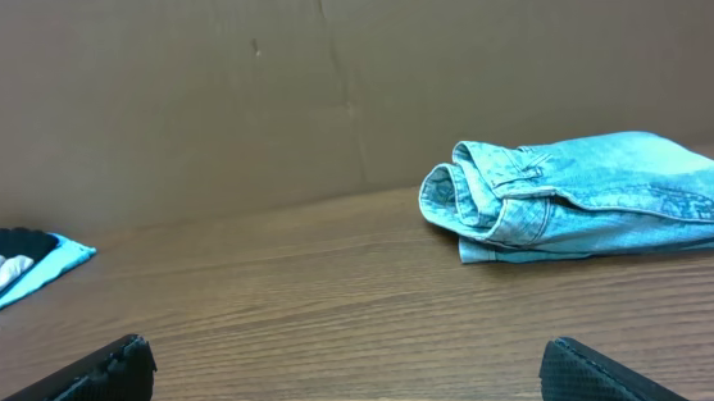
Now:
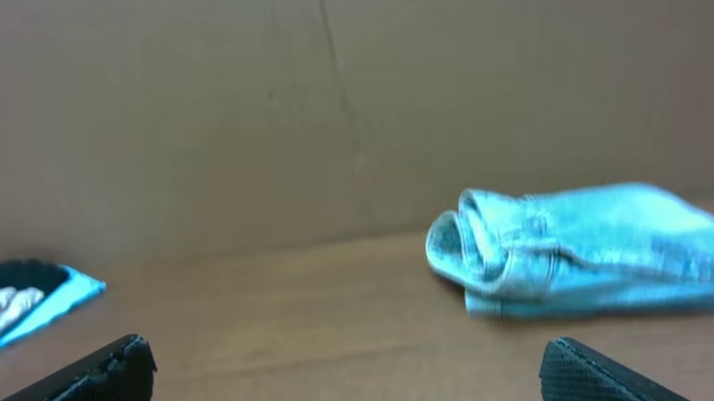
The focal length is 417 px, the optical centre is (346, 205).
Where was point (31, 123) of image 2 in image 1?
[5, 83]
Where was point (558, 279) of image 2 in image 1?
[553, 226]
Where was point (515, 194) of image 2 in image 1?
[511, 146]
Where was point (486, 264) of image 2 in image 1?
[480, 214]
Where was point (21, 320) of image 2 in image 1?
[11, 286]
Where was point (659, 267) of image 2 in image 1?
[657, 210]
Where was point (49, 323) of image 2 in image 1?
[40, 288]
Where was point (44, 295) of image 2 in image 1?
[33, 261]
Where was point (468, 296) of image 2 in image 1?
[462, 246]
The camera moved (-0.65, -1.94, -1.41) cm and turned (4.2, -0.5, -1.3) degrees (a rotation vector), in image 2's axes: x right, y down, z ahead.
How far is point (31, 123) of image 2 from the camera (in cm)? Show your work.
Match in image 1: (5, 83)
Lens distortion: small
Corrected for the turn = (5, 83) rotated by (-4.2, 0.5, 1.3) degrees = (20, 109)
Parallax in y = 109 − 123 = -14 px
Pixels from centre = 109 − 205 = -96 px
Depth = (focal length × move down − pixels from centre × move ahead) / parallax = (417 × (-1.94) − (-96) × (-1.41)) / (-14) = (-808.98 − 135.36) / (-14) = -944.34 / (-14) = 67.5 cm
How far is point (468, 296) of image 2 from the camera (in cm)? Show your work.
Match in image 1: (462, 246)
Lens distortion: small
Corrected for the turn = (462, 246) rotated by (-4.2, 0.5, 1.3) degrees = (466, 280)
Parallax in y = 280 − 296 = -16 px
Pixels from centre = 280 − 205 = 75 px
Depth = (focal length × move down − pixels from centre × move ahead) / parallax = (417 × (-1.94) − 75 × (-1.41)) / (-16) = (-808.98 − (-105.75)) / (-16) = -703.23 / (-16) = 44.0 cm
